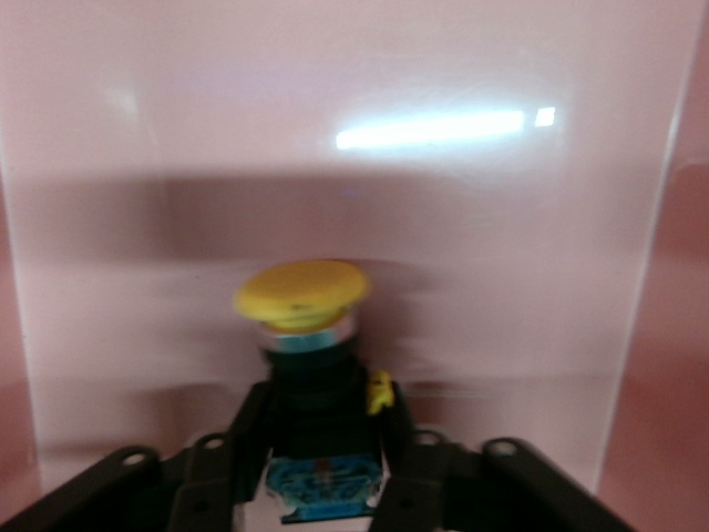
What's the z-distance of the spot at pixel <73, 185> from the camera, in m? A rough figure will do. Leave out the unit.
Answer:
0.14
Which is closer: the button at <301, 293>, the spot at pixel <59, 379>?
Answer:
button at <301, 293>
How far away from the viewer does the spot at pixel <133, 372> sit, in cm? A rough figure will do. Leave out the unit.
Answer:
16
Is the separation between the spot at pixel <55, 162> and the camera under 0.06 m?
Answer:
no
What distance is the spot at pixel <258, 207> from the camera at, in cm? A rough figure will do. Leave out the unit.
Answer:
14
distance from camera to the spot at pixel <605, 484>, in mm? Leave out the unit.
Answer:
162
